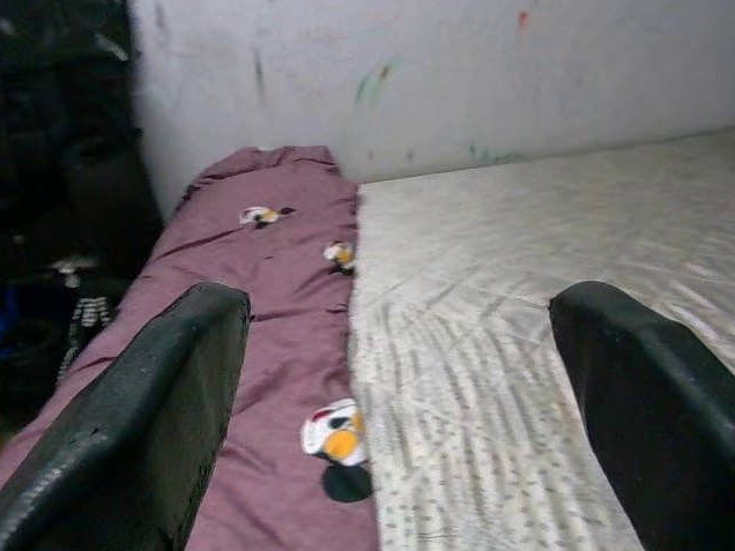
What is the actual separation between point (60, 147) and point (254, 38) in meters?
0.544

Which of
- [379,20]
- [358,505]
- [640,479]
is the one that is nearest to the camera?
[640,479]

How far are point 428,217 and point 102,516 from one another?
1.059m

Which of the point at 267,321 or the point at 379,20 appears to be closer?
the point at 267,321

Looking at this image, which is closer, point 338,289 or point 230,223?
point 338,289

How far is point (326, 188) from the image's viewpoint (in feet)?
3.881

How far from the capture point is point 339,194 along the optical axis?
1168mm

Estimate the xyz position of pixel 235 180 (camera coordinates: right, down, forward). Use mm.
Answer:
(-345, -247, 1237)

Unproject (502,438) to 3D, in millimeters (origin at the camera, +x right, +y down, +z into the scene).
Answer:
(146, 177, 518)

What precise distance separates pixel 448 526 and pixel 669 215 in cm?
80.5

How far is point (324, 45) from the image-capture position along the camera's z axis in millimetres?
1227

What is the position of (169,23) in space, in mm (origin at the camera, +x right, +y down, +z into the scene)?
(-500, -636, 1189)

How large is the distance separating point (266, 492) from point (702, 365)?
0.472 metres

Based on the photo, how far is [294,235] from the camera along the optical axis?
1015 mm

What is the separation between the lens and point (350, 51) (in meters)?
1.238

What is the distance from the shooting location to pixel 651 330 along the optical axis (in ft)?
0.246

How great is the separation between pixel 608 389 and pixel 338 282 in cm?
76.6

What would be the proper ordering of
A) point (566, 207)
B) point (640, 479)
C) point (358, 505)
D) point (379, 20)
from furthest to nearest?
1. point (379, 20)
2. point (566, 207)
3. point (358, 505)
4. point (640, 479)

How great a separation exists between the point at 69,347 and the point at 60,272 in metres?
0.175

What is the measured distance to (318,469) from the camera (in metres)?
0.489

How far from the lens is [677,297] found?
0.698 m

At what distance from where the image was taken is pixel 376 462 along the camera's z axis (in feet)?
1.683

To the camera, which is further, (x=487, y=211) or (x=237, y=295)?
(x=487, y=211)
